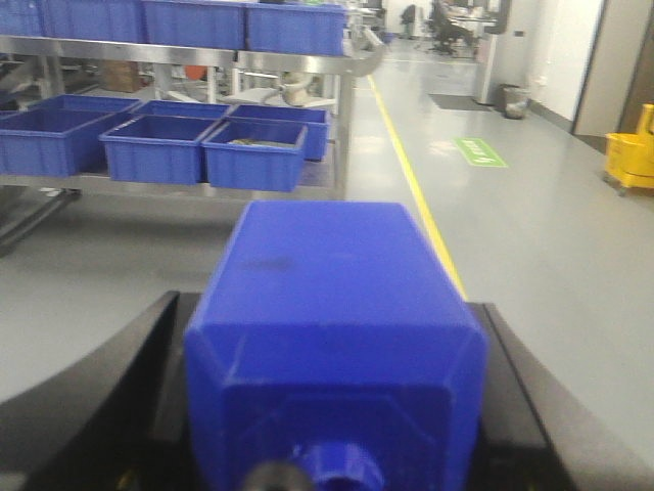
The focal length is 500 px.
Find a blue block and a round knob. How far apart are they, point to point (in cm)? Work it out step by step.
Blue block: at (327, 266), depth ≈ 9.3 cm
Round knob: at (332, 465), depth ≈ 6.8 cm
Offset in the image plane ≈ 2.5 cm
Depth offset = 9.3 - 6.8 = 2.5 cm
Straight-line distance = sqrt(offset in the image plane^2 + depth offset^2) = sqrt(2.5^2 + 2.5^2) = 3.5 cm
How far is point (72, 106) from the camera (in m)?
2.257
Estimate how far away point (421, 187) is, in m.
2.945
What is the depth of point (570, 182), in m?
3.149
